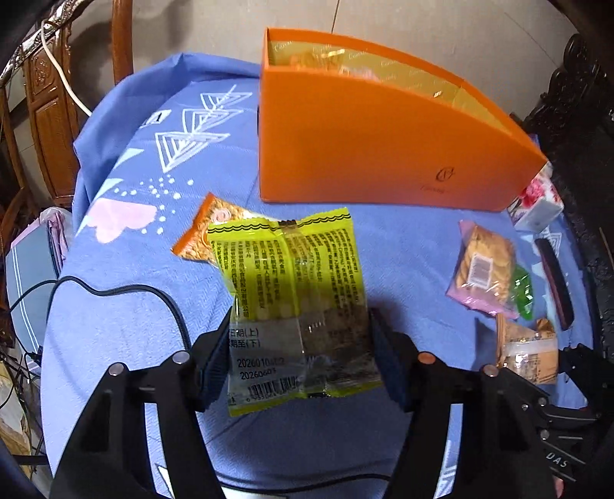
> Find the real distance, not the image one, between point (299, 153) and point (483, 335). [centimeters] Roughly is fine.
~23 cm
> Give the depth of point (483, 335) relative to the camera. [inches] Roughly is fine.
Roughly 6 in from the viewpoint.
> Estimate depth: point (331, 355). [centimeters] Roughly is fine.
10 cm.
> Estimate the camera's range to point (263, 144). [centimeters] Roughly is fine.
Around 14 cm.
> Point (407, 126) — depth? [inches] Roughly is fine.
Point (407, 126) sits about 5 in away.
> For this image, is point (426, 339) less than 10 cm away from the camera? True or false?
False
